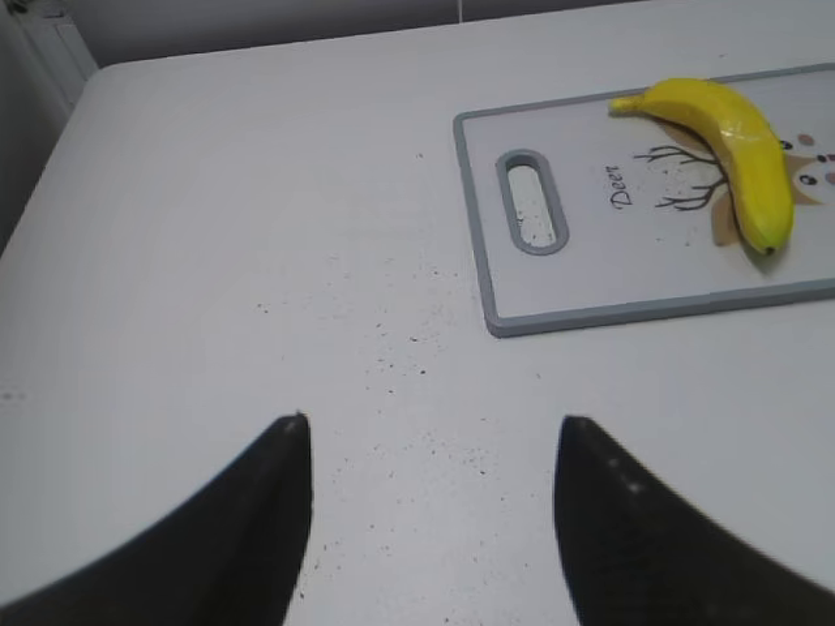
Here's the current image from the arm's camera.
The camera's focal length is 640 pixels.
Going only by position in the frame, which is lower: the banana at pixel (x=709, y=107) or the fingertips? the fingertips
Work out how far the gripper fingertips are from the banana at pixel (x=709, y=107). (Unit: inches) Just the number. 17.0
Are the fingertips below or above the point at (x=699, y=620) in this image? above
